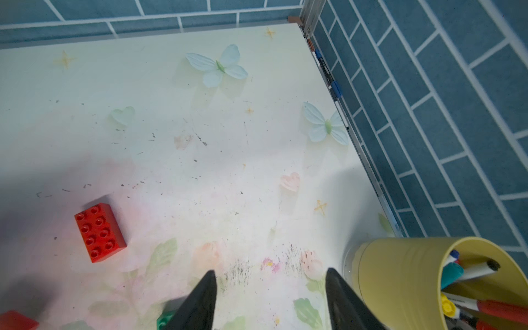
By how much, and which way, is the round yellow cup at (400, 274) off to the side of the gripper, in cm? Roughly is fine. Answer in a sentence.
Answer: Laterally, the round yellow cup at (400, 274) lies away from the gripper tips by 15 centimeters right.
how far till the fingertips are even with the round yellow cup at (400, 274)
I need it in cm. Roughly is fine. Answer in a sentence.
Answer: Looking down the gripper's axis, the fingertips are behind the round yellow cup at (400, 274) by 8 centimeters.
